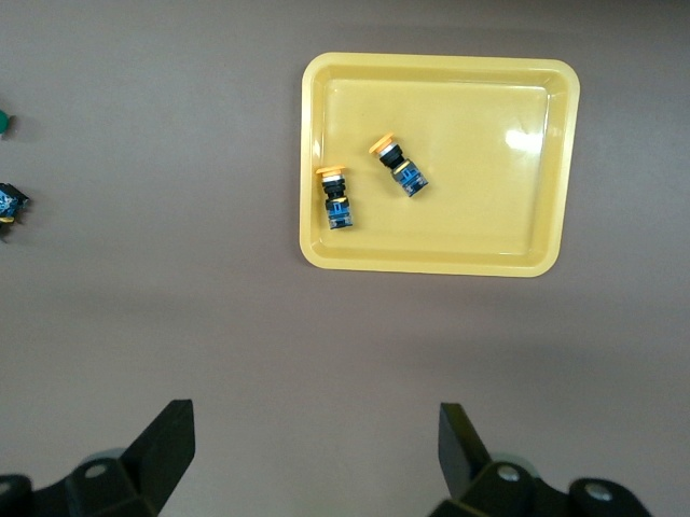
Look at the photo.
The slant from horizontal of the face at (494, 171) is 1 deg.
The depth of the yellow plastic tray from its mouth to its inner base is 0.8 inches.
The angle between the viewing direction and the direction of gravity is 10 deg.
